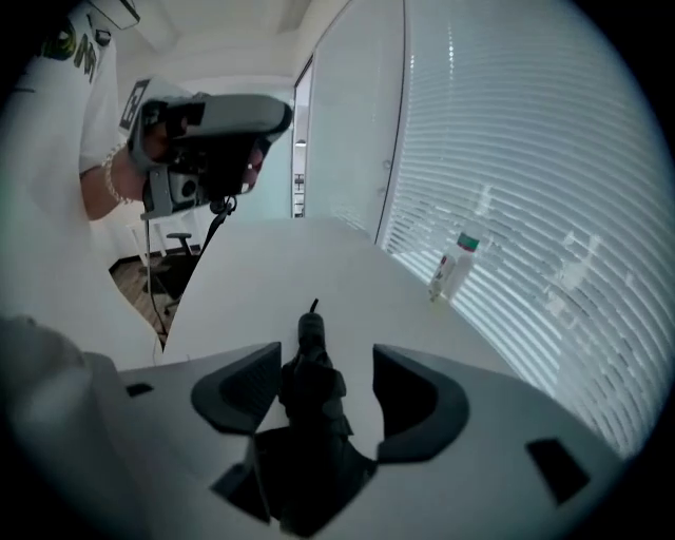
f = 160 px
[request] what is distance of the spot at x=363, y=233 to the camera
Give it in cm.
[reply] 63.5 centimetres
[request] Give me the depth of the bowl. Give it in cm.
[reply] not in view
